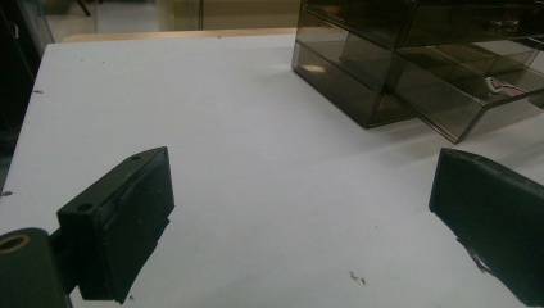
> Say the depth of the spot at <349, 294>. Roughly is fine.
5 inches
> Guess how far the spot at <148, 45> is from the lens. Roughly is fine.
15 inches
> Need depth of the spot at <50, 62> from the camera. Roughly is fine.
12 inches
